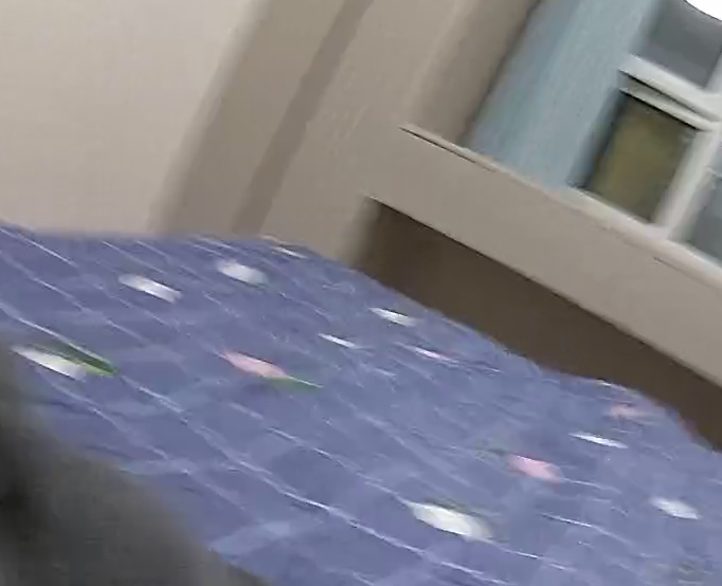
3D distance between the point at (302, 207) and the point at (643, 41) - 4.2 ft
dist the point at (466, 51) to the point at (555, 205) - 1.7 ft
camera-to-point at (643, 41) distance - 7.9 ft
the point at (555, 205)-the point at (347, 528) closer to camera - the point at (347, 528)
